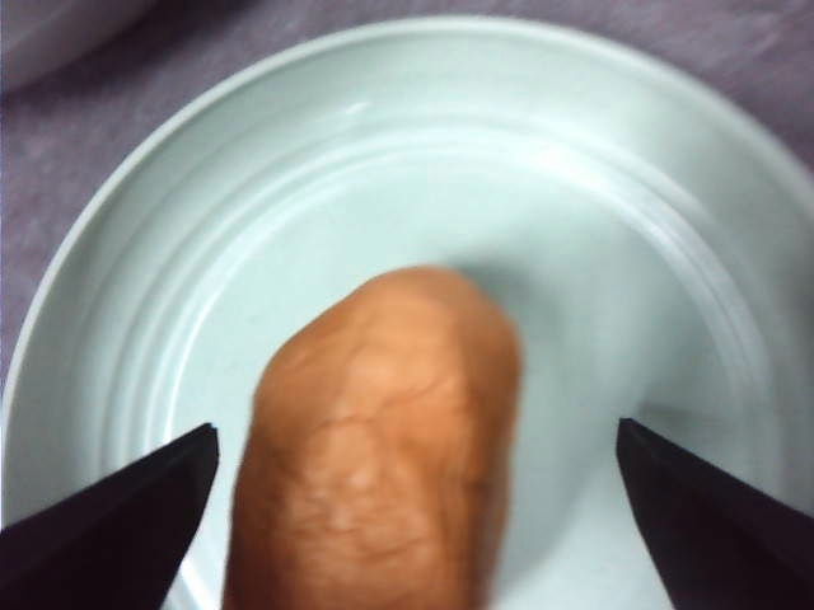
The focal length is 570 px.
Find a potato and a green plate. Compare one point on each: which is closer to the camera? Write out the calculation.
Potato: at (372, 489), depth ≈ 9.6 cm
Green plate: at (538, 159), depth ≈ 14.3 cm
Compare the depths: 9.6 < 14.3
Closer: potato
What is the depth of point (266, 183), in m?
0.153
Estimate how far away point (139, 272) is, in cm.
15.3
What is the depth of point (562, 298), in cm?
14.3
